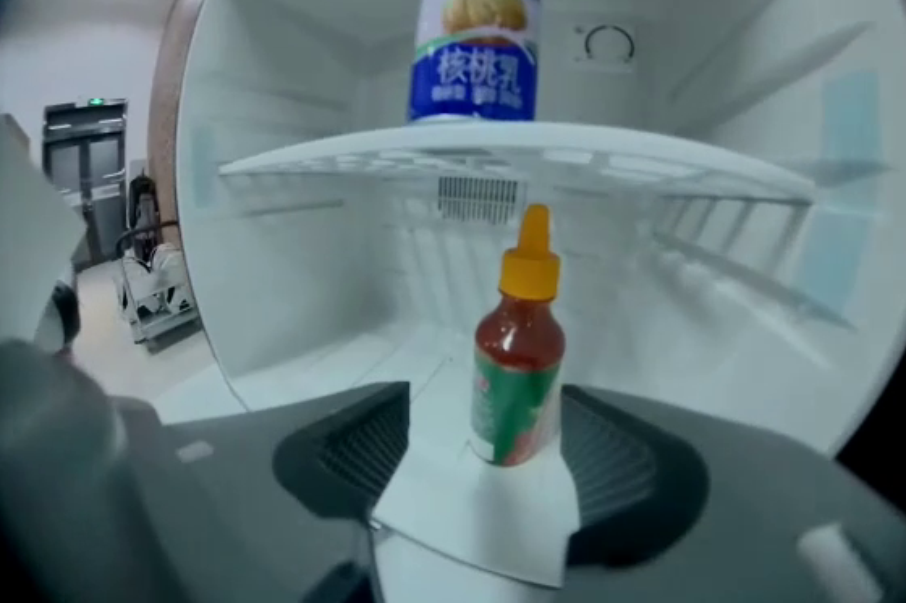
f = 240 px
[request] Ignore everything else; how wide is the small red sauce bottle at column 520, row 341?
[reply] It measures about 5.0cm.
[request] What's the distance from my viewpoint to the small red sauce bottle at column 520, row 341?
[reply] Approximately 12.6cm.
